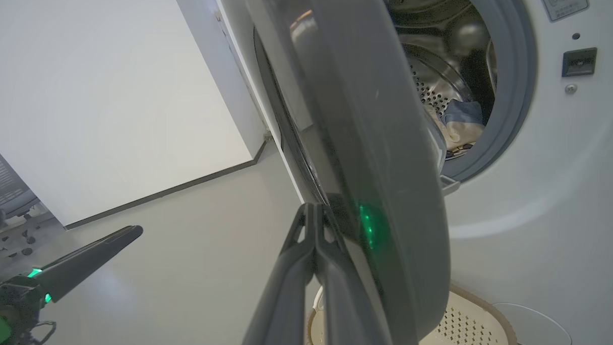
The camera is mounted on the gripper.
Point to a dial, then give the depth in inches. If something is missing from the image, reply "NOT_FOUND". NOT_FOUND
Do you have the drum in sight? True or false? true
What depth would a depth sensor at the camera report for the spot at (x=566, y=58)? (in inches) Round it. about 7 inches
